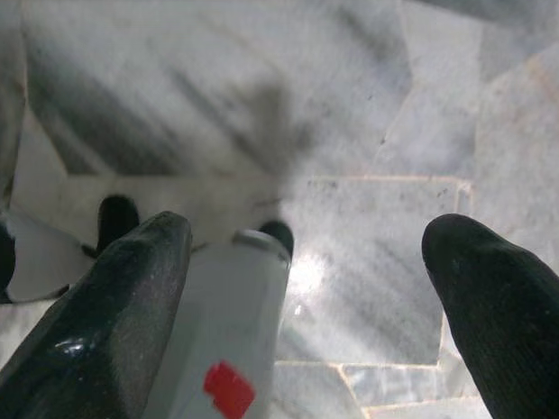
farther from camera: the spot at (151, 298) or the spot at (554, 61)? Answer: The spot at (554, 61)
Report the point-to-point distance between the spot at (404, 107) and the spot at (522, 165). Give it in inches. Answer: About 8.5 inches
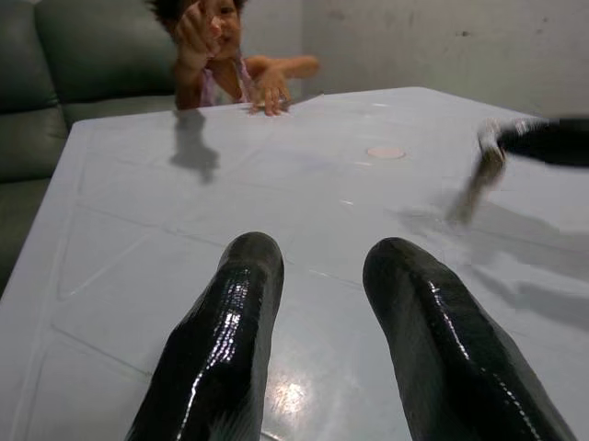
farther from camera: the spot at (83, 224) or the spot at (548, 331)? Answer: The spot at (83, 224)
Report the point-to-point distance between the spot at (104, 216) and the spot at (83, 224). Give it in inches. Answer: About 0.7 inches
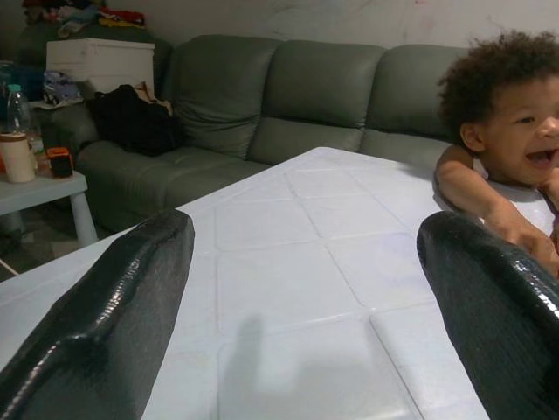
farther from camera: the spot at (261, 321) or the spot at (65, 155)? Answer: The spot at (65, 155)
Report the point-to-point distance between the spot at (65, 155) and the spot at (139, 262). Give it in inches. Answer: About 47.4 inches
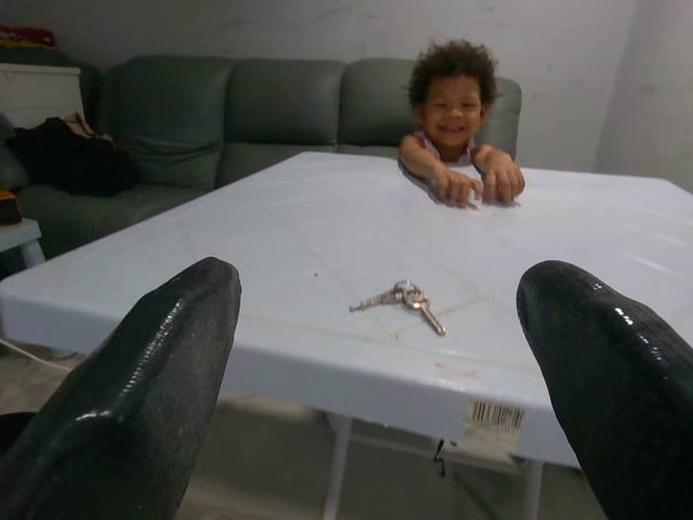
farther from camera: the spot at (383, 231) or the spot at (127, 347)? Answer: The spot at (383, 231)
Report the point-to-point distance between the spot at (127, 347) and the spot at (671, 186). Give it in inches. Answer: About 41.2 inches
